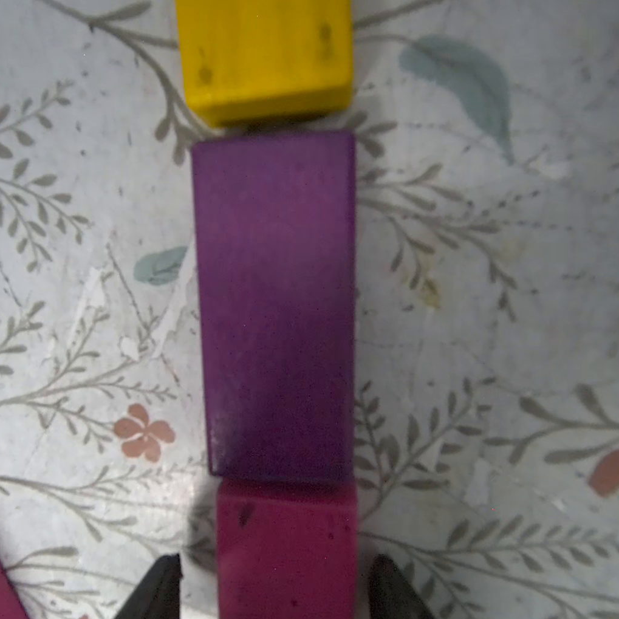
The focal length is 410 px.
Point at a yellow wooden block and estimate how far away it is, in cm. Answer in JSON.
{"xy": [265, 53], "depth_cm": 6.6}
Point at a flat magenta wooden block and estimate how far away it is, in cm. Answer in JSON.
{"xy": [287, 589], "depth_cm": 8.2}
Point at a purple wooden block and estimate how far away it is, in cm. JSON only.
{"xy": [274, 305], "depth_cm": 7.3}
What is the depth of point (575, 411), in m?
0.082
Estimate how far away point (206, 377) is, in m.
0.078
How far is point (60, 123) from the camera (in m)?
0.089
